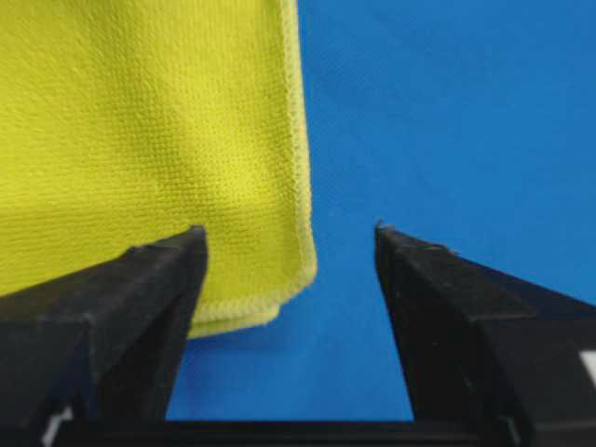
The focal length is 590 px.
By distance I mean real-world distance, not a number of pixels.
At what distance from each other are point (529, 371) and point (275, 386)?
0.11 metres

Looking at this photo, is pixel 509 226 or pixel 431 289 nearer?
pixel 431 289

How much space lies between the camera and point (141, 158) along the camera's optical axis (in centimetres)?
17.1

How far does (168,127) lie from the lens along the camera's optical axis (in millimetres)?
169

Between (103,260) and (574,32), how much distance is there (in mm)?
176

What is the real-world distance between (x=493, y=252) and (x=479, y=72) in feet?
0.20

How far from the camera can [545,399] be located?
7.8cm

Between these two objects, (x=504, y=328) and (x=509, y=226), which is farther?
(x=509, y=226)

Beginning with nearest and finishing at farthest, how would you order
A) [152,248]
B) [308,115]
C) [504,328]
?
[504,328]
[152,248]
[308,115]

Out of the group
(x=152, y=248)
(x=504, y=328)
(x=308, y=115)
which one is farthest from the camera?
(x=308, y=115)

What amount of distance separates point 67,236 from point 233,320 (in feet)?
0.17

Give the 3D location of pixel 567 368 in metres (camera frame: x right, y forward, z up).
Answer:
(0.041, 0.086, -0.022)

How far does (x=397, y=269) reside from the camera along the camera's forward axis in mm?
140

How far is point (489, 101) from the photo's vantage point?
0.666ft

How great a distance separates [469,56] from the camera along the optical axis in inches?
7.89

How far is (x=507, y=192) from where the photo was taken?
0.20 metres

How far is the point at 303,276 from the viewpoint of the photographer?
0.568 feet

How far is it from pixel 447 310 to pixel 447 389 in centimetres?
2.6

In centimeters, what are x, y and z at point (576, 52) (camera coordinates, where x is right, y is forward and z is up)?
(10.2, 20.8, 5.9)

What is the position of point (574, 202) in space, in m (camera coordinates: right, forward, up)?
(0.102, 0.210, 0.006)

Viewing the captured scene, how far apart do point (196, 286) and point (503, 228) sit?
11.3 cm

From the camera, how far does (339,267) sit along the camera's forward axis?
0.626 feet

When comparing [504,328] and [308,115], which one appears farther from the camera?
[308,115]
